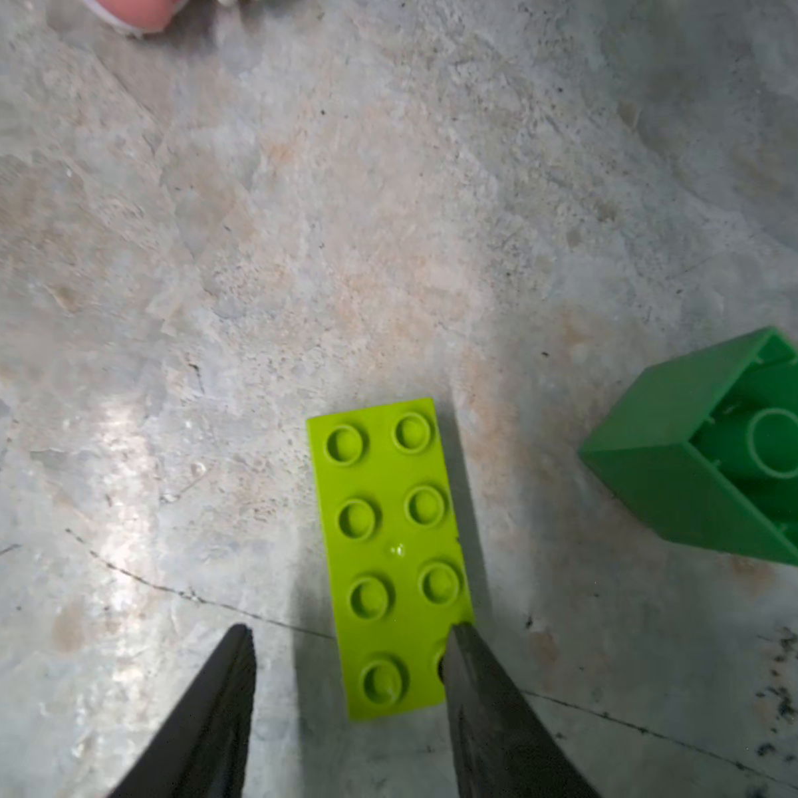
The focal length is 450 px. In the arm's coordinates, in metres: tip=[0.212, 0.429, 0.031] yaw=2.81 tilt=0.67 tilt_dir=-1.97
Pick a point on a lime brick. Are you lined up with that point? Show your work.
Lime brick: pixel (392, 552)
Going straight down, the gripper lands at: (342, 642)
Gap right in the picture ~ 0.011 m
Gap up in the picture ~ 0.018 m
Picture right, in the arm's axes = (cos(yaw), sin(yaw)) = (cos(2.81), sin(2.81)) = (-0.946, 0.326)
Picture up, in the arm's axes = (-sin(yaw), cos(yaw)) = (-0.326, -0.946)
Move = gap right * picture right + gap up * picture up = 0.011 * (-0.946, 0.326) + 0.018 * (-0.326, -0.946) = (-0.016, -0.013) m
New position = tip + move = (0.212, 0.429) + (-0.016, -0.013) = (0.196, 0.416) m
Length of the move = sqrt((-0.016)**2 + (-0.013)**2) = 0.021 m
Lined up (within 0.02 m)? 0.021 >= 0.02, so no
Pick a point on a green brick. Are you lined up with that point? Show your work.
Green brick: pixel (727, 449)
Going straight down, the gripper lands at: (342, 642)
Gap right in the picture ~ 0.081 m
Gap up in the picture ~ 0.039 m
Picture right, in the arm's axes = (cos(yaw), sin(yaw)) = (cos(2.81), sin(2.81)) = (-0.946, 0.326)
Picture up, in the arm's axes = (-sin(yaw), cos(yaw)) = (-0.326, -0.946)
Move = gap right * picture right + gap up * picture up = 0.081 * (-0.946, 0.326) + 0.039 * (-0.326, -0.946) = (-0.089, -0.010) m
New position = tip + move = (0.212, 0.429) + (-0.089, -0.010) = (0.123, 0.419) m
Length of the move = sqrt((-0.089)**2 + (-0.010)**2) = 0.090 m
Lined up (within 0.02 m)? 0.090 >= 0.02, so no
